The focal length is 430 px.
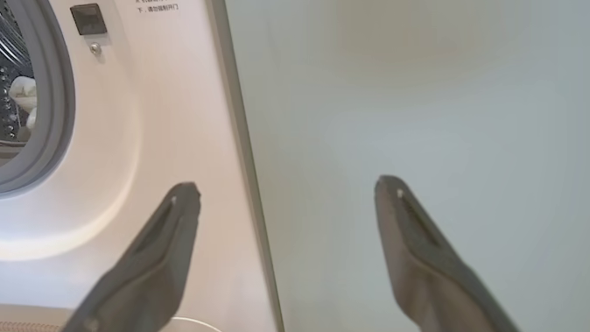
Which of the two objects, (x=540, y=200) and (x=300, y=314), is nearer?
(x=540, y=200)

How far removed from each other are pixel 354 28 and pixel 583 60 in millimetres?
146

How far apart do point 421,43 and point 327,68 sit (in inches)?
2.48

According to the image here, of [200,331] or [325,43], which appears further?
[200,331]

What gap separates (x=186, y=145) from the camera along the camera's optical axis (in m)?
0.345

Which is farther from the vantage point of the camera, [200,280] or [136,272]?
[200,280]

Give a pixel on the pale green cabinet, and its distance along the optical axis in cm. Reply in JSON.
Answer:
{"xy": [518, 87], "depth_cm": 28.0}

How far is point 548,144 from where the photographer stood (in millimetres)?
303

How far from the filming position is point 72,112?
1.208 feet

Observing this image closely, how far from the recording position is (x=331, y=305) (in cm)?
44.8

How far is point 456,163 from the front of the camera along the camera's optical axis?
1.060 ft

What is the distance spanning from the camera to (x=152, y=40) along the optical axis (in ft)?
0.956

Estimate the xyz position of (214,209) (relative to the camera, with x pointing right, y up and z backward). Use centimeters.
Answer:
(-7.1, -4.0, -38.6)

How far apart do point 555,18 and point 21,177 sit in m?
0.474

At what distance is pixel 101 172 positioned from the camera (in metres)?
0.400

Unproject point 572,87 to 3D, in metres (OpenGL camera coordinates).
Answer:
(0.183, 0.052, -0.276)

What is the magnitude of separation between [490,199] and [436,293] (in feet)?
0.964

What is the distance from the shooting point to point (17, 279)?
0.500 m
